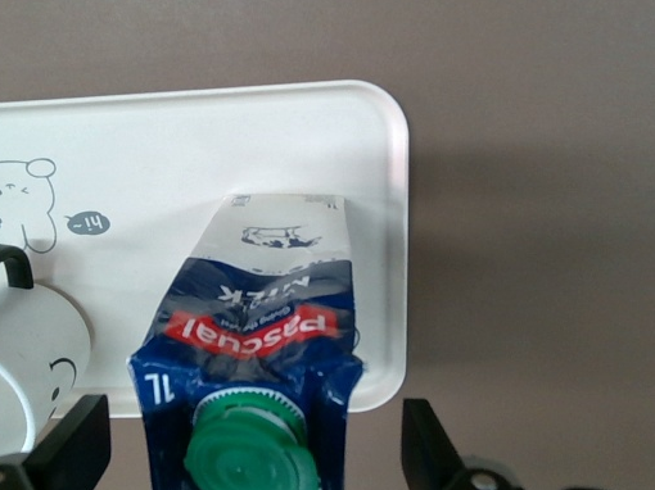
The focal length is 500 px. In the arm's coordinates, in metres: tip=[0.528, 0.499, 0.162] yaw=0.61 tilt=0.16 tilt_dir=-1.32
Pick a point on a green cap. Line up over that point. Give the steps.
Green cap: at (248, 459)
Where the gripper would land: (260, 410)
Error right in the image ≈ 0.002 m
Error up in the image ≈ 0.013 m, after correcting for the viewing angle (in raw pixels, the point is below the landing spot)
Image right, in the arm's axes = (cos(yaw), sin(yaw)) = (cos(0.61), sin(0.61)) = (0.820, 0.573)
Image up, in the arm's axes = (-sin(yaw), cos(yaw)) = (-0.573, 0.820)
Move = error right × image right + error up × image up = 0.002 × (0.820, 0.573) + 0.013 × (-0.573, 0.820) = (-0.006, 0.012) m
Target = tip + move = (0.528, 0.499) + (-0.006, 0.012) = (0.522, 0.511) m
Distance to move = √((-0.006)² + 0.012²) = 0.013 m
Lined up already (within 0.02 m)? 0.013 < 0.02, so yes
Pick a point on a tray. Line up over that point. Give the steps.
Tray: at (117, 180)
Where the gripper would land: (260, 410)
Error right in the image ≈ -0.107 m
Error up in the image ≈ 0.050 m
Image right, in the arm's axes = (cos(yaw), sin(yaw)) = (cos(0.61), sin(0.61)) = (0.820, 0.573)
Image up, in the arm's axes = (-sin(yaw), cos(yaw)) = (-0.573, 0.820)
Move = error right × image right + error up × image up = -0.107 × (0.820, 0.573) + 0.050 × (-0.573, 0.820) = (-0.116, -0.020) m
Target = tip + move = (0.528, 0.499) + (-0.116, -0.020) = (0.412, 0.479) m
Distance to move = √((-0.116)² + (-0.020)²) = 0.118 m
Lined up already (within 0.02 m)? 0.118 ≥ 0.02, so no
